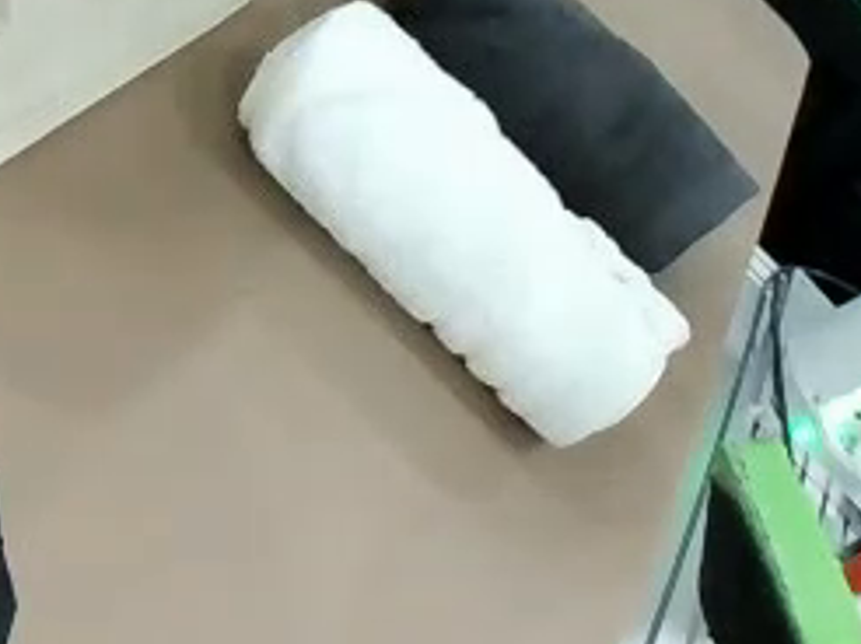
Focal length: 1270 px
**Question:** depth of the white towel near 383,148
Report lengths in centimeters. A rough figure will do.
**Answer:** ~51cm.

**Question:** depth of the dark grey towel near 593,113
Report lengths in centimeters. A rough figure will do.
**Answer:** ~64cm.

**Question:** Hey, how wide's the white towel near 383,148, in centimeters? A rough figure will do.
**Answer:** ~8cm.

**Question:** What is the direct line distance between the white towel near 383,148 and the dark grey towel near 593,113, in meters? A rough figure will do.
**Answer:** ~0.18m.

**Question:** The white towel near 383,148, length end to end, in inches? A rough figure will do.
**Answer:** ~8in.

